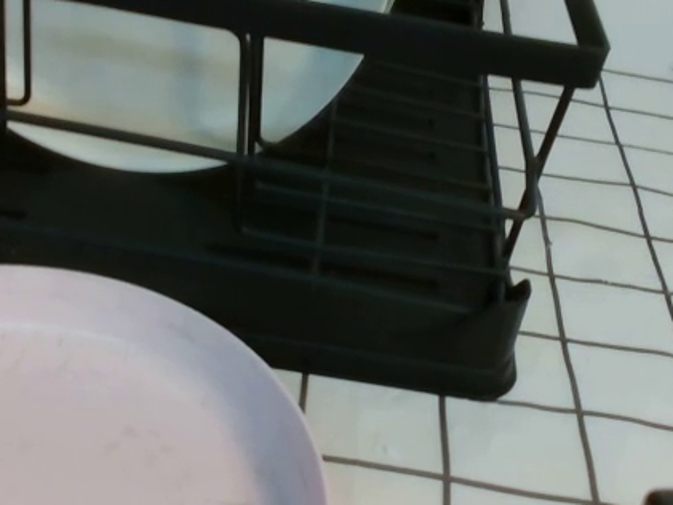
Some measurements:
I need the actual distance from the point at (x=630, y=189) to the rack at pixel (x=342, y=264), not the on-screen one.
Answer: Close to 18.9 cm.
I'd like the distance from the camera to the rack at pixel (x=342, y=264).
Answer: Approximately 35.6 cm.
19 cm: is the point at (x=298, y=285) farther than that from the camera? (yes/no)
Answer: Yes
Check whether the distance from the camera to the point at (x=630, y=189) is below 20 cm. (yes/no)
Answer: No
depth of the point at (x=320, y=352)
Answer: It's 33.6 cm away.
Need to know the nearer one: the point at (x=251, y=282) or the point at (x=266, y=494).
Answer: The point at (x=266, y=494), I think.
